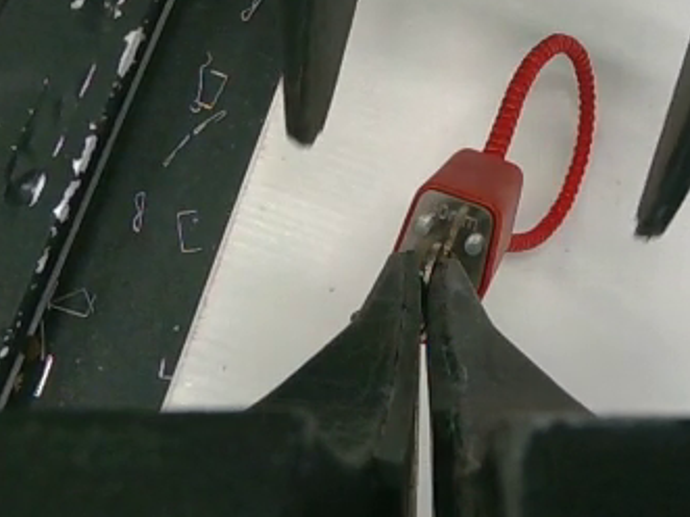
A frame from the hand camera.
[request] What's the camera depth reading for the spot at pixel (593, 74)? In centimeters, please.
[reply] 27.0 cm
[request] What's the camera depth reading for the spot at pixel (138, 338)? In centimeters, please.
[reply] 25.9 cm
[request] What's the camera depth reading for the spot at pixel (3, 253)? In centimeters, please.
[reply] 23.9 cm
